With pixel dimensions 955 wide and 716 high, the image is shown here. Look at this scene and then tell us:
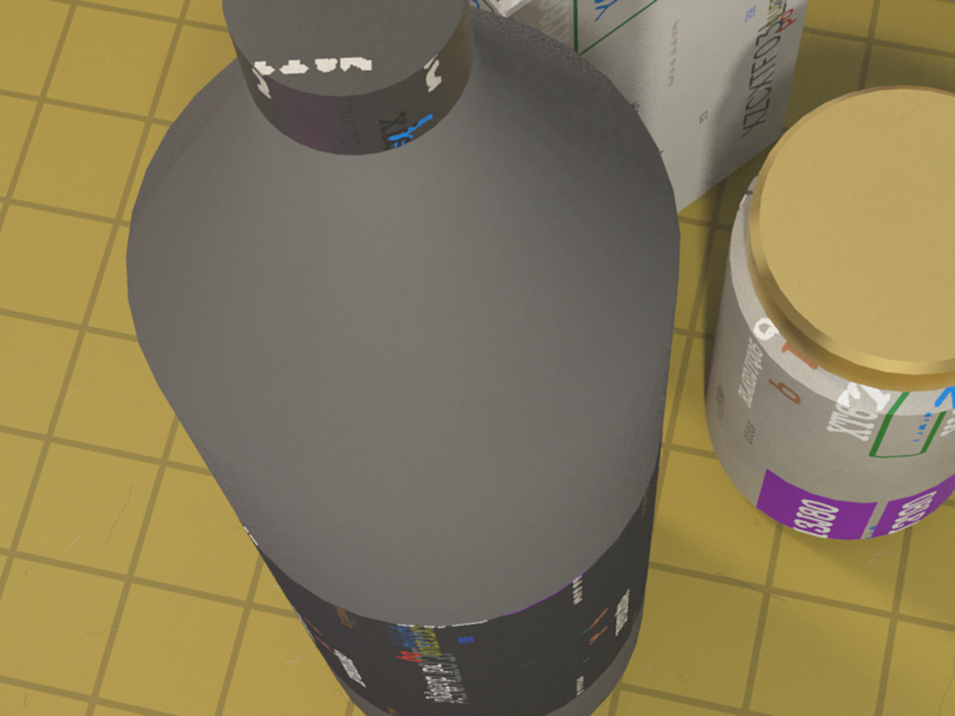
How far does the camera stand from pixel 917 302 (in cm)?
41.9

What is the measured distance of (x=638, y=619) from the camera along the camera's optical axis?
1.634ft

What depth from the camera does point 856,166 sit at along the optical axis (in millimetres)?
430

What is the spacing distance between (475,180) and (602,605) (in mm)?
169

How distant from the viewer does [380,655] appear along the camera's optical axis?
407 mm

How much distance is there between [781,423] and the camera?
0.47 metres

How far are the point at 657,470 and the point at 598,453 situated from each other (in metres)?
0.09

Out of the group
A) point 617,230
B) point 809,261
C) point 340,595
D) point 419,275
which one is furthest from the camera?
point 809,261

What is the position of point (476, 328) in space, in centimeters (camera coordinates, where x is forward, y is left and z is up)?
(28.0, 0.0, 0.4)

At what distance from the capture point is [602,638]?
1.465 feet

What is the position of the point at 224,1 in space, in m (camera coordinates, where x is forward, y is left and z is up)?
(0.243, 0.031, 0.043)

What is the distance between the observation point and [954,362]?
0.41 meters

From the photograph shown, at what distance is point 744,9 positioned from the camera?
0.48 meters

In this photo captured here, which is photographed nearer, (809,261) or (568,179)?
(568,179)

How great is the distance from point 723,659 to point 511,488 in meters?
0.24

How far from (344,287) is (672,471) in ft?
0.93

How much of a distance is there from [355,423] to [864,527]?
0.26 m

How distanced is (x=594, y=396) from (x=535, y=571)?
0.06m

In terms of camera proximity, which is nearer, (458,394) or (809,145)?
(458,394)

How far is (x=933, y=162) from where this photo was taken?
0.43 meters

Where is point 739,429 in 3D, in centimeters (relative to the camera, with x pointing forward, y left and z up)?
(49.6, -6.5, -1.8)

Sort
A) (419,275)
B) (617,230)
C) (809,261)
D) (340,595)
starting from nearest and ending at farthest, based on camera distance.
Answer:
1. (419,275)
2. (617,230)
3. (340,595)
4. (809,261)

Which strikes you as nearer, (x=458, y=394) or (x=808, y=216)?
(x=458, y=394)
